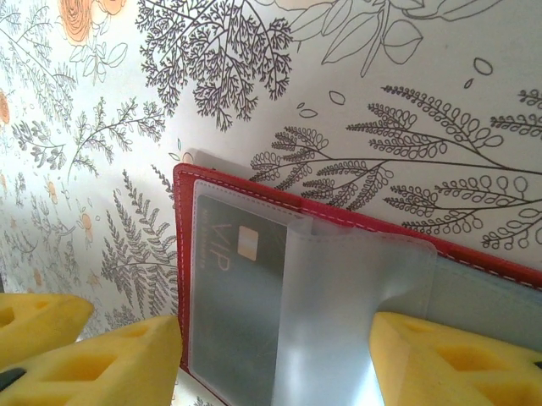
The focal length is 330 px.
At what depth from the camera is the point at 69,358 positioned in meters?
0.067

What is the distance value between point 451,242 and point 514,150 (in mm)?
25

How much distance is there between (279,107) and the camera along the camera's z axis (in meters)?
0.104

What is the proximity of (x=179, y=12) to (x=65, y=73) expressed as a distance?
11.4 centimetres

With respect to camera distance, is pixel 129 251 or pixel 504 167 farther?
pixel 129 251

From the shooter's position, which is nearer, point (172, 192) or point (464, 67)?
point (464, 67)

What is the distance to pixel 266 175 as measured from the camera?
0.113m

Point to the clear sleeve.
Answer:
[339,304]

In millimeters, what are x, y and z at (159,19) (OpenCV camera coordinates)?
(-46, -74, 131)

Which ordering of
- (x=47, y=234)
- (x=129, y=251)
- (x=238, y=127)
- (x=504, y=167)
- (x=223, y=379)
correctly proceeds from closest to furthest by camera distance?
(x=504, y=167) < (x=238, y=127) < (x=223, y=379) < (x=129, y=251) < (x=47, y=234)

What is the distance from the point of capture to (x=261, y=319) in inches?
4.88

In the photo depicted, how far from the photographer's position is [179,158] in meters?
0.142

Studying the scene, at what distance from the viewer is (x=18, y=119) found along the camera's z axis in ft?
0.877

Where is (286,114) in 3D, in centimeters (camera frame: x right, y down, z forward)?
(0.4, -2.7, 10.3)

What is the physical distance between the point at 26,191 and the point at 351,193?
31.5cm

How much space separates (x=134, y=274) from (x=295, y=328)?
12.3cm

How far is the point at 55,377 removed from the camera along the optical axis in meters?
0.062

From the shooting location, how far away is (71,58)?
0.186 meters
